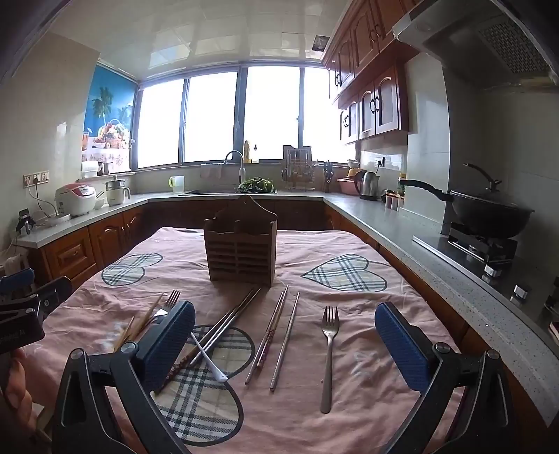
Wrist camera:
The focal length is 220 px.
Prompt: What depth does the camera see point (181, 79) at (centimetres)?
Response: 179.5 centimetres

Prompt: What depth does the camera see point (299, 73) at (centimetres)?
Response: 187.7 centimetres

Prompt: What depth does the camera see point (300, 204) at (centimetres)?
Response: 156.5 centimetres

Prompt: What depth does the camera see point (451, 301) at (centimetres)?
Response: 30.8 centimetres

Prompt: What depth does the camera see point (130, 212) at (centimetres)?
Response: 127.5 centimetres

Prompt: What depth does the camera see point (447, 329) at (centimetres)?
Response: 30.6 centimetres

